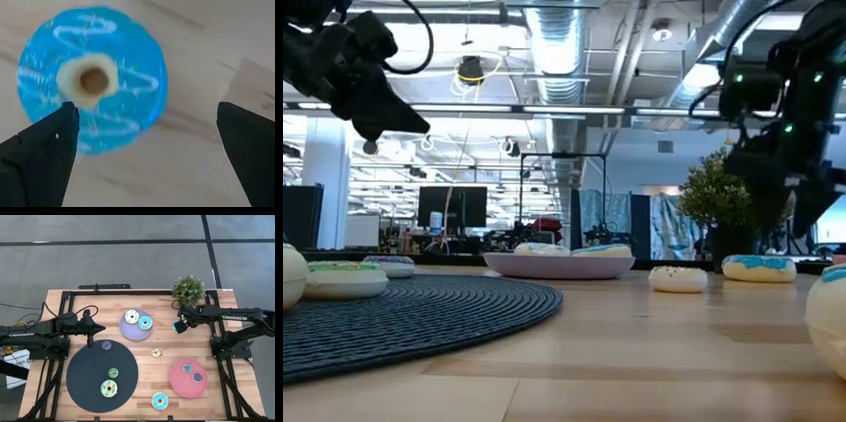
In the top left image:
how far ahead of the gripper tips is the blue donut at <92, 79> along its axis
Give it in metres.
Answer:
0.034
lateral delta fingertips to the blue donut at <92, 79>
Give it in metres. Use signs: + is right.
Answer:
-0.029
